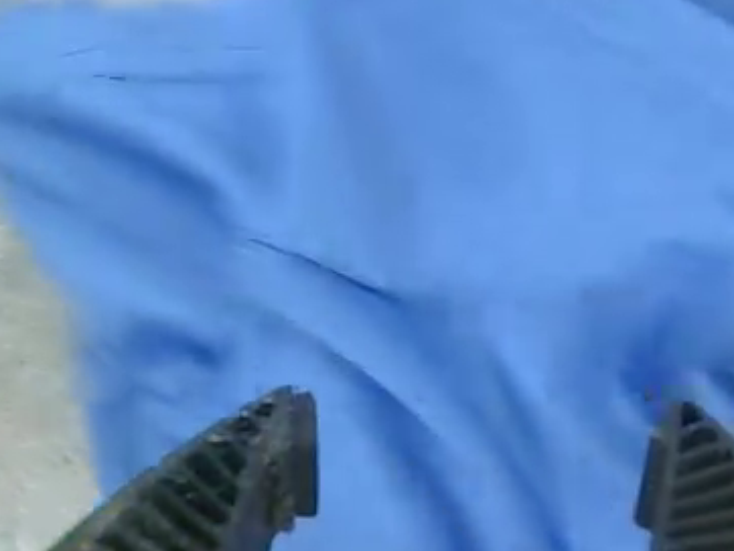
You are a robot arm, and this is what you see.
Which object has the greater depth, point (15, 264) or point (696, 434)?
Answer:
Point (15, 264).
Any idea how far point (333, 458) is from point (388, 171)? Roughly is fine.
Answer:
0.07 metres.
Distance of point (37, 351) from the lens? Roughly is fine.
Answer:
0.23 metres.
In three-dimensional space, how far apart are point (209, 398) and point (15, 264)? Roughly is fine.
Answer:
0.06 metres.
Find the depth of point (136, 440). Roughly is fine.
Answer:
0.23 metres.
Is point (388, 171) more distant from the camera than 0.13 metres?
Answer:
Yes.
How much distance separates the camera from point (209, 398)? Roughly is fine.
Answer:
0.23 metres.
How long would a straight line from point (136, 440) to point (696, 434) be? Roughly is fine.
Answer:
0.15 metres.
